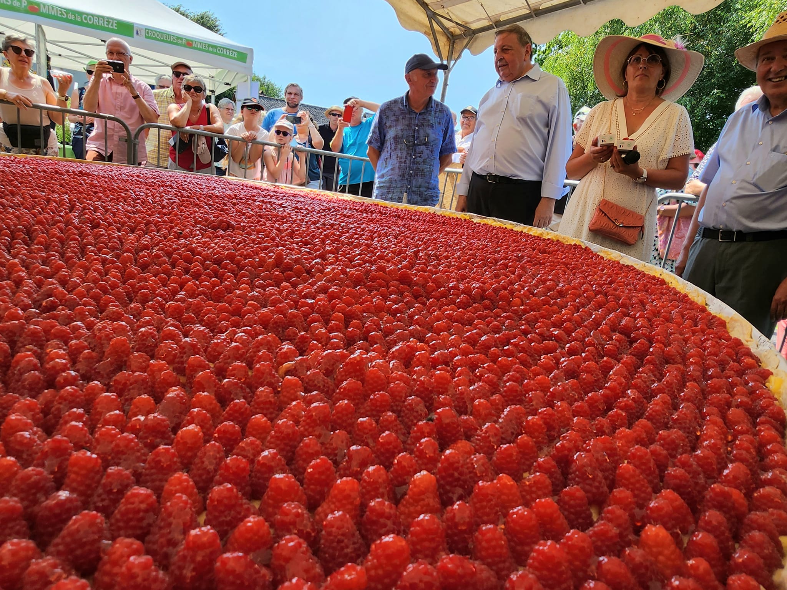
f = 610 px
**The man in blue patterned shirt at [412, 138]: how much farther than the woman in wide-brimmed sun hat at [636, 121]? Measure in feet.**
Roughly 2.8 ft farther from the camera.

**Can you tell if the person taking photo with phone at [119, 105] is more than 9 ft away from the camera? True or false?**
true

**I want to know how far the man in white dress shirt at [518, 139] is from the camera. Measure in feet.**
Approximately 9.3 ft.

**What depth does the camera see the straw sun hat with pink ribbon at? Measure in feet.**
I'd say 8.0 ft.

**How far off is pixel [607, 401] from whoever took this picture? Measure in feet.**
Pixel [607, 401] sits about 4.3 ft away.

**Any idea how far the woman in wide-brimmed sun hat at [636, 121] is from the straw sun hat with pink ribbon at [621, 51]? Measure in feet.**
That's roughly 1.0 ft.

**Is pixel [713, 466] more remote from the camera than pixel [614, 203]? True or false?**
false

